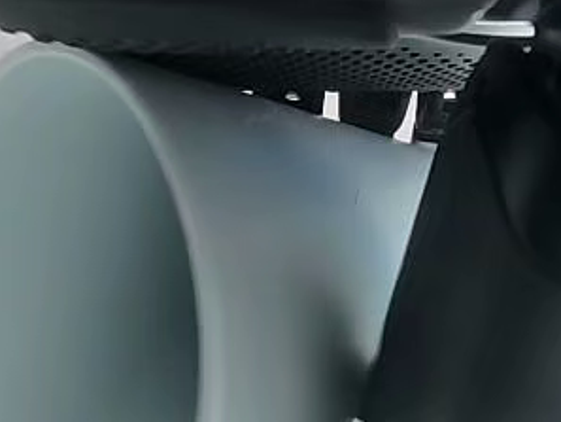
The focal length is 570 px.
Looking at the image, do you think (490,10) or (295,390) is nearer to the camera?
(490,10)

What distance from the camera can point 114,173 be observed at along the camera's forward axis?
0.112 m

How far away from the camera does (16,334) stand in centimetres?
11.0

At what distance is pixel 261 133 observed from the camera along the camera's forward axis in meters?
0.084

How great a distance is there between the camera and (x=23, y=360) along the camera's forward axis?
0.359 feet

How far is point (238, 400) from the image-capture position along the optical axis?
0.075m

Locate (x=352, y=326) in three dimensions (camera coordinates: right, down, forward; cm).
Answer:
(1.0, 1.6, 8.2)

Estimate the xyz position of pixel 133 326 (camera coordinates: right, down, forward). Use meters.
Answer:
(-0.030, 0.024, 0.125)

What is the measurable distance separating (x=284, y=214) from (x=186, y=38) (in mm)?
27

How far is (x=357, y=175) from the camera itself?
8.8cm

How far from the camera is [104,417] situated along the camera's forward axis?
0.114 meters

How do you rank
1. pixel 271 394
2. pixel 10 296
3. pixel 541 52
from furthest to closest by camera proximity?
pixel 10 296 → pixel 271 394 → pixel 541 52

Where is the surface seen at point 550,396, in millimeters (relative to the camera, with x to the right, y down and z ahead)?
(29, 20, 59)

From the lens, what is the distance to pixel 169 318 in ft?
0.423

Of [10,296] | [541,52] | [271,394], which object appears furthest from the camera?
[10,296]

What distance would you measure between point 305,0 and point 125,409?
0.299 ft

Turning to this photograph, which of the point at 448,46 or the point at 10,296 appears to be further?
the point at 10,296

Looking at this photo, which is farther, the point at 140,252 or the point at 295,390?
the point at 140,252

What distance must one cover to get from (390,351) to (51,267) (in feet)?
0.229

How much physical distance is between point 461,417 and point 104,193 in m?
0.078

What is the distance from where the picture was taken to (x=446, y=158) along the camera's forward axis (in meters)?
0.062

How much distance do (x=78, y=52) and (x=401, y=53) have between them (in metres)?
0.046
